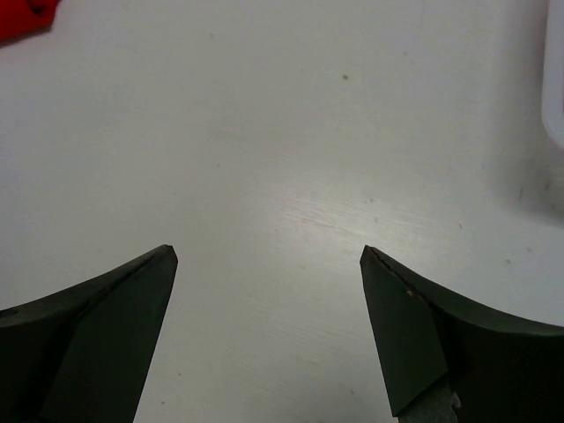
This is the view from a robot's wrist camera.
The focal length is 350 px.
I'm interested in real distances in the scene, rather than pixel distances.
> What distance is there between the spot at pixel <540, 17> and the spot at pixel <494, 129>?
Approximately 6 inches.
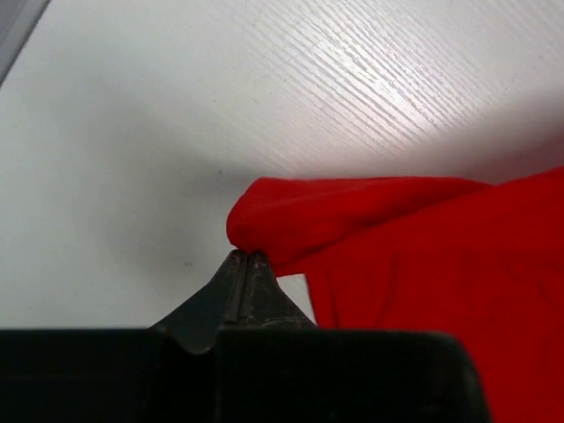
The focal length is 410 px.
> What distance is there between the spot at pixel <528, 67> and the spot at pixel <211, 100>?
Approximately 7 inches.
